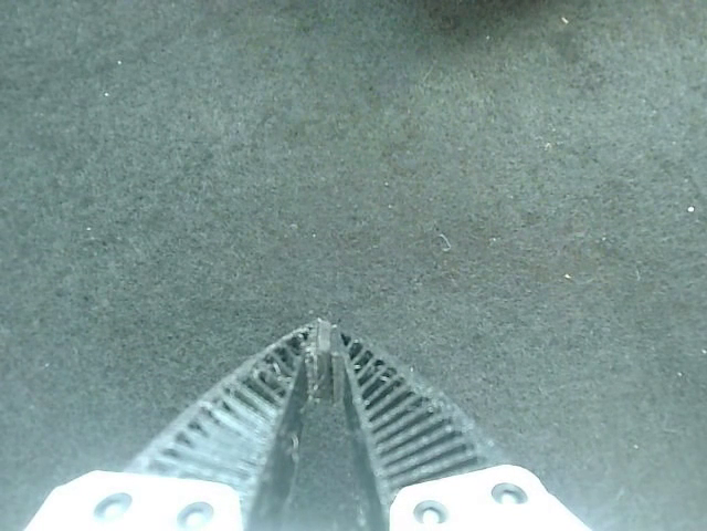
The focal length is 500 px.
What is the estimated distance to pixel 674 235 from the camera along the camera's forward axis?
126 millimetres

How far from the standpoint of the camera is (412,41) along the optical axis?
5.72 inches

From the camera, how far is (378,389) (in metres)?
0.100

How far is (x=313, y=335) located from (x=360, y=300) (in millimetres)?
22

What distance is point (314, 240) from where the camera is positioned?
142 mm

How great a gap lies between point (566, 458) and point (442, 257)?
0.058 meters

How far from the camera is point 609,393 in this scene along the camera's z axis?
124 millimetres

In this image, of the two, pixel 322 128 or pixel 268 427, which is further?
pixel 322 128

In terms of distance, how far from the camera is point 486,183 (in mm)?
136

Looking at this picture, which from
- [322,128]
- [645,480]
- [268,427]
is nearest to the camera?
[268,427]

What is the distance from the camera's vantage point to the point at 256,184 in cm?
14.8

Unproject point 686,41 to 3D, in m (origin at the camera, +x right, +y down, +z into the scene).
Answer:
(0.090, -0.057, 0.132)

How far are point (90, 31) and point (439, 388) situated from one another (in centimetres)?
15.7

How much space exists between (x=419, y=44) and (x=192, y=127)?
0.072 meters

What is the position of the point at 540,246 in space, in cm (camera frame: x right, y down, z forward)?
(5.0, -0.3, 13.2)

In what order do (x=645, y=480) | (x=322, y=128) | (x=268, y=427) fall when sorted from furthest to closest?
(x=322, y=128) > (x=645, y=480) > (x=268, y=427)

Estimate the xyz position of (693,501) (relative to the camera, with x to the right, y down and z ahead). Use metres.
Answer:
(0.082, 0.058, 0.118)

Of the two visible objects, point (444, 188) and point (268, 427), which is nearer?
point (268, 427)

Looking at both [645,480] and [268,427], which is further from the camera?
[645,480]

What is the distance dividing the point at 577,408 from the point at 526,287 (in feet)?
0.105

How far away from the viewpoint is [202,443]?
8.6 cm

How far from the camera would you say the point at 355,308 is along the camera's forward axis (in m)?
0.138

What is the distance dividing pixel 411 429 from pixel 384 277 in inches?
2.14
